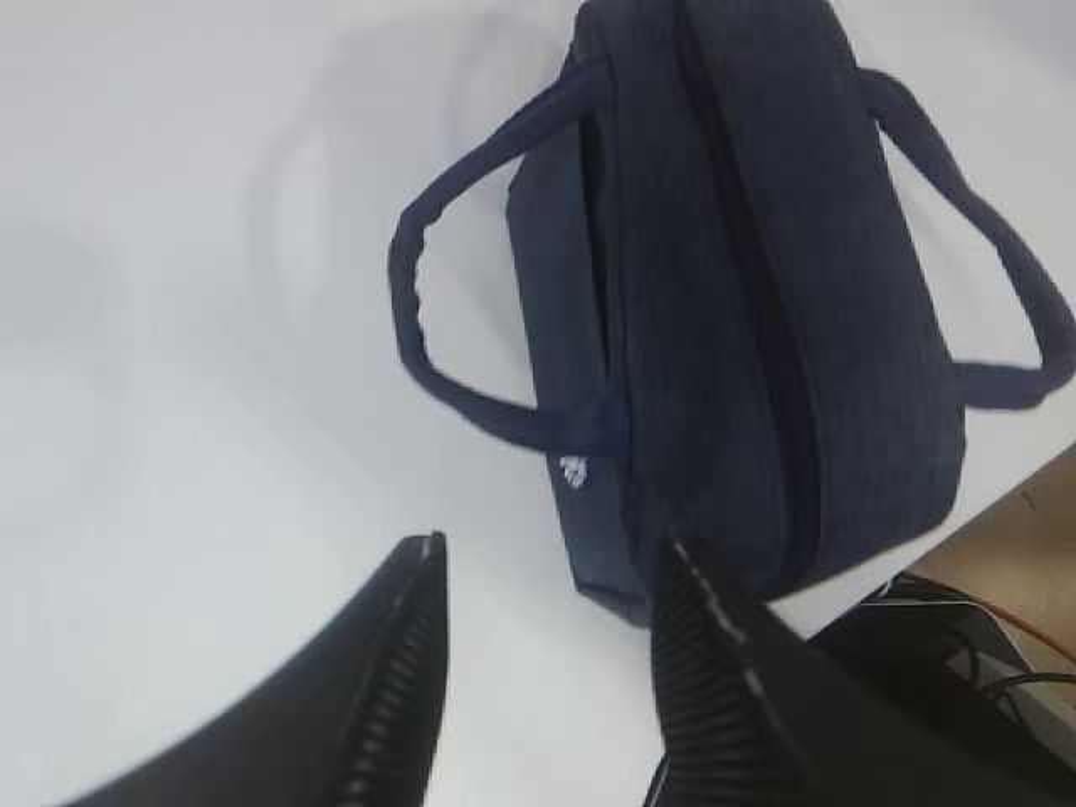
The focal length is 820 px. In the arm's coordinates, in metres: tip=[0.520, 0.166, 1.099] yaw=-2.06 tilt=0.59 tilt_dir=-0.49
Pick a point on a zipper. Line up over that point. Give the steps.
Zipper: pixel (785, 379)
Spot straight below the gripper: (540, 579)
Offset right in the image ≈ 0.064 m
Offset up in the image ≈ 0.058 m
Image right, in the arm's axes = (cos(yaw), sin(yaw)) = (cos(-2.06), sin(-2.06)) = (-0.470, -0.883)
Image up, in the arm's axes = (-sin(yaw), cos(yaw)) = (0.883, -0.470)
Move = offset right · image right + offset up · image up = 0.064 · (-0.470, -0.883) + 0.058 · (0.883, -0.470) = (0.021, -0.084) m
New position = tip + move = (0.520, 0.166) + (0.021, -0.084) = (0.541, 0.082) m
Distance to move = √(0.021² + (-0.084)²) = 0.087 m
Lined up before the move (within 0.02 m)? 0.087 ≥ 0.02, so no
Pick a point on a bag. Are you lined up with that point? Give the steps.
Bag: pixel (752, 390)
Spot straight below the gripper: (540, 579)
Offset right in the image ≈ 0.057 m
Offset up in the image ≈ 0.055 m
Image right, in the arm's axes = (cos(yaw), sin(yaw)) = (cos(-2.06), sin(-2.06)) = (-0.470, -0.883)
Image up, in the arm's axes = (-sin(yaw), cos(yaw)) = (0.883, -0.470)
Move = offset right · image right + offset up · image up = 0.057 · (-0.470, -0.883) + 0.055 · (0.883, -0.470) = (0.022, -0.076) m
New position = tip + move = (0.520, 0.166) + (0.022, -0.076) = (0.542, 0.090) m
Distance to move = √(0.022² + (-0.076)²) = 0.079 m
Lined up (within 0.02 m)? 0.079 ≥ 0.02, so no
